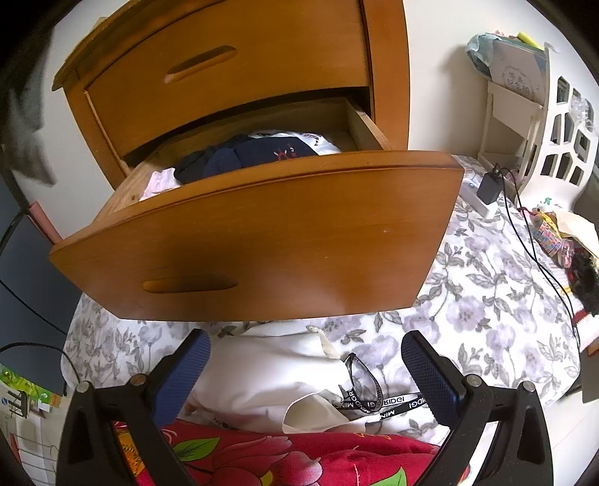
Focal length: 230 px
Find the distance between the surface at (316,278) and the surface at (285,385). I need it in centimeters. Use a full sentence.
The distance from the surface at (316,278) to the surface at (285,385) is 12.3 cm.
When you look at this picture and think about how far things are from the camera, which would you say is nearer, the surface at (316,278) or the surface at (178,399)? Use a full sentence.
Between the surface at (316,278) and the surface at (178,399), the one more in the foreground is the surface at (178,399).
Compared with the surface at (325,185), is the surface at (490,308) farther from the camera? True or false?
true
Which one is more in the foreground, the surface at (297,258) or the surface at (285,385)? Use a full sentence.
In the comparison between the surface at (297,258) and the surface at (285,385), the closer to the camera is the surface at (297,258).
Check: the surface at (475,163) nearer than 100 cm to camera? True or false?
true
